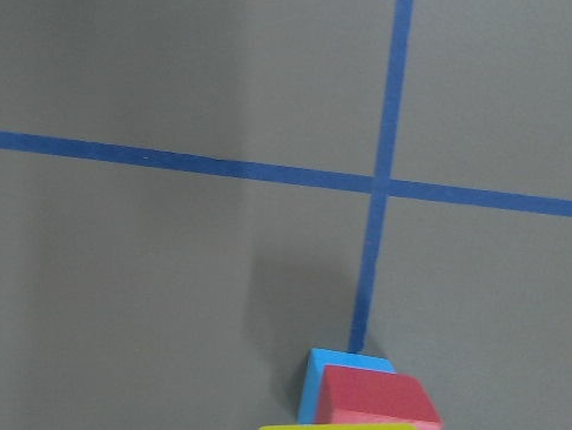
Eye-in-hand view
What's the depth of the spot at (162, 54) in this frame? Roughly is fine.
0.31 m
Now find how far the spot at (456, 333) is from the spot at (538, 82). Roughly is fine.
0.16 m
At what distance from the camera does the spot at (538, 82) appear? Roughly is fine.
0.31 m
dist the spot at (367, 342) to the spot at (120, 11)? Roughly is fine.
0.24 m
